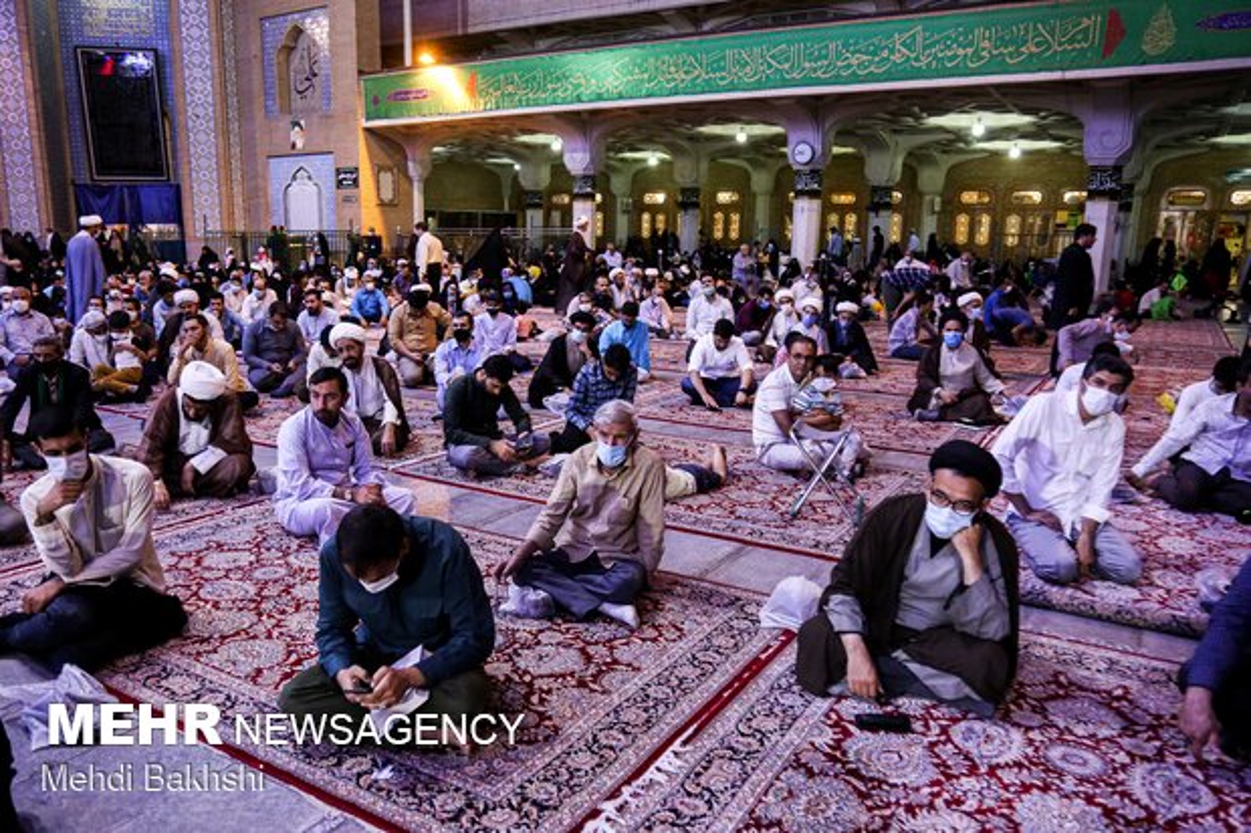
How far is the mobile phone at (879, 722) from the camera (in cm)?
225.2
